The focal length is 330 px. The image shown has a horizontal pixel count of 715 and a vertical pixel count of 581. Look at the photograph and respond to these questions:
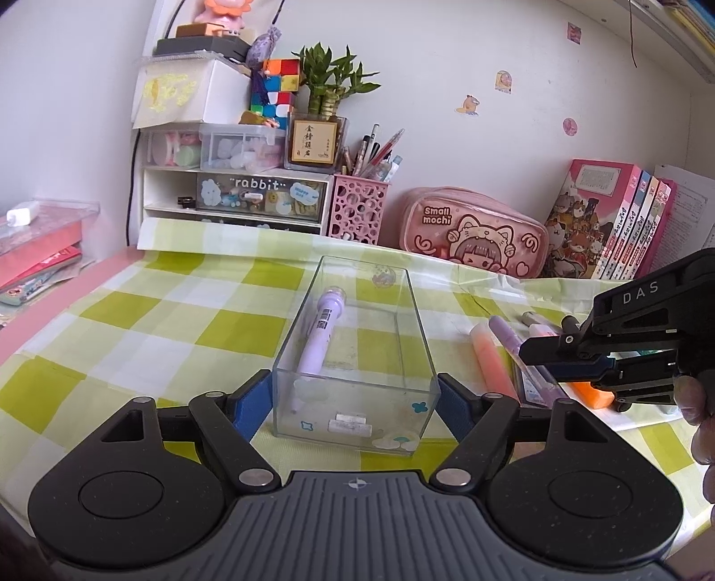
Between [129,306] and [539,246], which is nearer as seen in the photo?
[129,306]

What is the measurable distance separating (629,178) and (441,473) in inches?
17.96

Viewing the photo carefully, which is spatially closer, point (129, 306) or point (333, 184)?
point (129, 306)

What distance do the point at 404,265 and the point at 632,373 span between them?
0.26m

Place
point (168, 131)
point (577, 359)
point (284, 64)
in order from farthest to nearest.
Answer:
point (284, 64)
point (168, 131)
point (577, 359)

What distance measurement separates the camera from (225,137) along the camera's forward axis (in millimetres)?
293

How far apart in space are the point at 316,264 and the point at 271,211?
7.5 cm

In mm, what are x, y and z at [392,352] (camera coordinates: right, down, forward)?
(26, 37, 239)

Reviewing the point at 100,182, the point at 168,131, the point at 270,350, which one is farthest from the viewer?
the point at 100,182

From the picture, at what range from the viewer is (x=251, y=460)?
6.6 cm

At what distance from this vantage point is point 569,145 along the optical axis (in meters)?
0.43

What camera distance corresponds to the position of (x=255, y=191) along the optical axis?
32.8 centimetres

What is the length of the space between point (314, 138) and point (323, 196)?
0.11 metres

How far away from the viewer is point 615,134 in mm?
413

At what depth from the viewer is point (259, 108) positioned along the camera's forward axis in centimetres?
37.3

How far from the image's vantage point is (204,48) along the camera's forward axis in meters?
0.25

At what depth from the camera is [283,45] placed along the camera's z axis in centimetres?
36.9

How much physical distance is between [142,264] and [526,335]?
1.306ft

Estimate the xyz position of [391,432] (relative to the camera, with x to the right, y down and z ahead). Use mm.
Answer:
(15, 58, 138)

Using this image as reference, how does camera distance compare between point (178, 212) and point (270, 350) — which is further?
point (178, 212)

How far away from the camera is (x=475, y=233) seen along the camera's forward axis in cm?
41.4

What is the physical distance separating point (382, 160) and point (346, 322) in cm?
24.9

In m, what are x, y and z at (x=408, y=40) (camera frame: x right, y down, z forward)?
(0.076, -0.382, 0.376)
